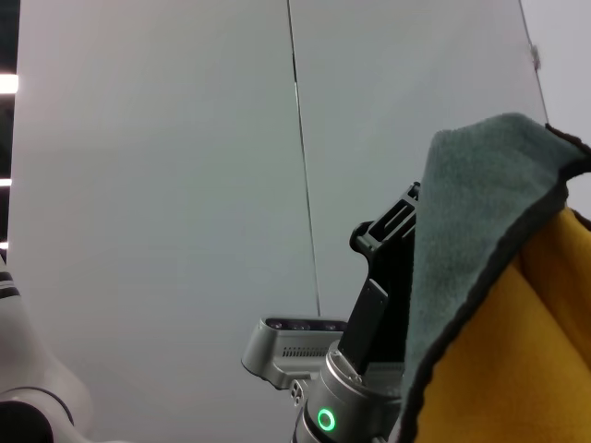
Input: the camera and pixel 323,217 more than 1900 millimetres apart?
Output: nope
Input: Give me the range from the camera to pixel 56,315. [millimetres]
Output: 761 millimetres
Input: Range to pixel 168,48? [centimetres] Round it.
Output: 87 centimetres
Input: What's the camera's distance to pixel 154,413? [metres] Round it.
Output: 0.73 metres
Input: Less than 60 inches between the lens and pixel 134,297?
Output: yep
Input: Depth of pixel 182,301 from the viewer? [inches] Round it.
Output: 31 inches
